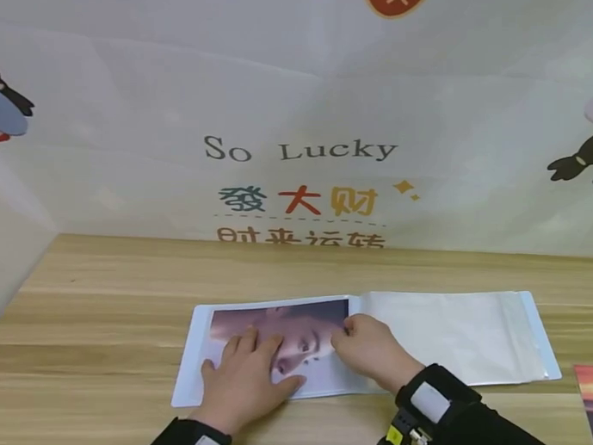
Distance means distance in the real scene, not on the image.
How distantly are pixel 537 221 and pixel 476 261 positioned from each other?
4.70 inches

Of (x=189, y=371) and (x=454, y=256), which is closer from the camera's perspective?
(x=189, y=371)

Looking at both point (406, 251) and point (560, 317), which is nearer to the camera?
point (560, 317)

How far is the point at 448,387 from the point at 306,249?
365 mm

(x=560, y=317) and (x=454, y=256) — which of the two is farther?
(x=454, y=256)

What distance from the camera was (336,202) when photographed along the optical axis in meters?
0.599

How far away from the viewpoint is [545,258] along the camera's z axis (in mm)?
635

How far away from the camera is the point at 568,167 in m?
0.471

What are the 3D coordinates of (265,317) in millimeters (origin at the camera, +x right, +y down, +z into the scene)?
(-39, 139, 607)

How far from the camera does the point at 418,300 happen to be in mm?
589

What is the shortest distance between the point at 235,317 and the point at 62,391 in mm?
196

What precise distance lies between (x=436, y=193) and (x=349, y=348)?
252mm

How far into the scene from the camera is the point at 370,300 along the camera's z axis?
1.956ft

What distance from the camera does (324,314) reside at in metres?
0.587

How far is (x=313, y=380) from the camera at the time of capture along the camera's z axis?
0.540m

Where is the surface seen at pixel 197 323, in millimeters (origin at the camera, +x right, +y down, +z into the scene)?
(-123, 145, 618)

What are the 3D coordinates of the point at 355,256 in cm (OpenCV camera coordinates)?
(9.0, 5.9, 68.1)

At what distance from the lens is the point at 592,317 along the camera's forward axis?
1.828ft

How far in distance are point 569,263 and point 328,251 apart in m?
0.381

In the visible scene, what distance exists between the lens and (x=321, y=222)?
64.7 centimetres

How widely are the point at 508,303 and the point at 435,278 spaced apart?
111mm
